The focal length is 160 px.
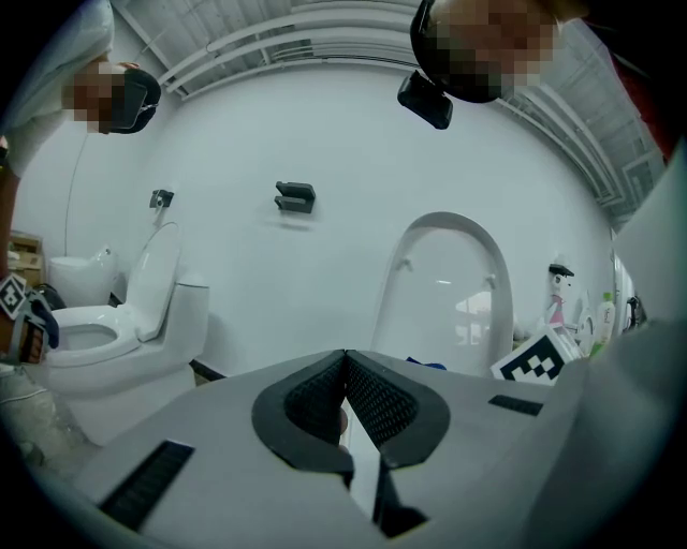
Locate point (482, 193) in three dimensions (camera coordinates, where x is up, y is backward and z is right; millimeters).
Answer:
(453, -713, 810)

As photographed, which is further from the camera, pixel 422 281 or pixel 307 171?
pixel 307 171

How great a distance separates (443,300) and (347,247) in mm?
456

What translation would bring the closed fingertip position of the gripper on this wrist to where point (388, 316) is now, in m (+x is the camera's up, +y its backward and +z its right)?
(-0.062, -0.281, 0.105)

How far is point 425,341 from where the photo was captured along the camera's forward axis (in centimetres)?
36.6

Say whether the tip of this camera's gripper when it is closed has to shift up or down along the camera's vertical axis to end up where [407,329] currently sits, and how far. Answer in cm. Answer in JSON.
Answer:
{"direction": "down", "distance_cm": 9.5}

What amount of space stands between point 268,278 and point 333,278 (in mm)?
310

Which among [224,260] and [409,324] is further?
[224,260]

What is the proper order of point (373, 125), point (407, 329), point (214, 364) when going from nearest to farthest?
point (407, 329) → point (214, 364) → point (373, 125)

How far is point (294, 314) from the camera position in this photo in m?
0.701

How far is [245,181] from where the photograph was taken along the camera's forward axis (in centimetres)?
79.5

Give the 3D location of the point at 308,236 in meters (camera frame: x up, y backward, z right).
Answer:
(0.163, -0.735, -0.162)

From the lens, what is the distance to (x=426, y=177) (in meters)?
0.735

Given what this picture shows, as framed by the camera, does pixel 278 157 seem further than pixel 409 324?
Yes

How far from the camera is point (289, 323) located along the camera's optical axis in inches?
27.48

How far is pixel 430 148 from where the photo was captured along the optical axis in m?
0.755

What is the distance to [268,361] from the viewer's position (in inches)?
26.96

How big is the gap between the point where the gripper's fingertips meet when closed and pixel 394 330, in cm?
31.3

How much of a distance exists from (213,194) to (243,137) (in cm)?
47.9

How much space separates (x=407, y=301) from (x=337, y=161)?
31.16 inches

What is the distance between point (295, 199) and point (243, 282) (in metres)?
0.478

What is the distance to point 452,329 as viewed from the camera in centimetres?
36.4

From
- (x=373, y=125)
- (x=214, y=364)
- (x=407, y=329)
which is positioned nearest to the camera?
(x=407, y=329)

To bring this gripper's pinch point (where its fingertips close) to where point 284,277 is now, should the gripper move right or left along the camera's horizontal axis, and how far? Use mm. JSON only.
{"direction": "left", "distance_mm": 277}

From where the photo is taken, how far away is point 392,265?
408mm

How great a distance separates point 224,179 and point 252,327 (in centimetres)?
92.1

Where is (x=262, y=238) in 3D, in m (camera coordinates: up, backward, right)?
(0.163, -0.750, -0.403)
